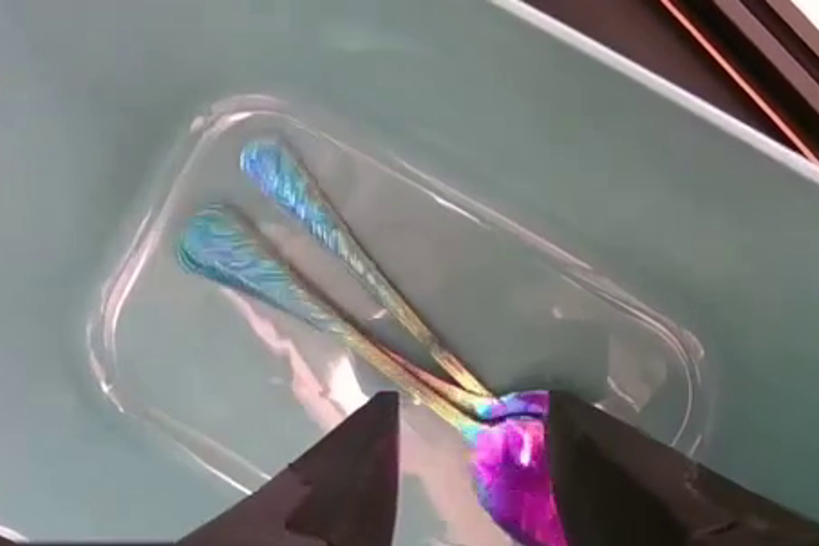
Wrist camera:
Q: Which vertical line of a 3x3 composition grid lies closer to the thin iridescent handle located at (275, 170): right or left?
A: left
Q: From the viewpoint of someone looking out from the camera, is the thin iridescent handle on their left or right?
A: left
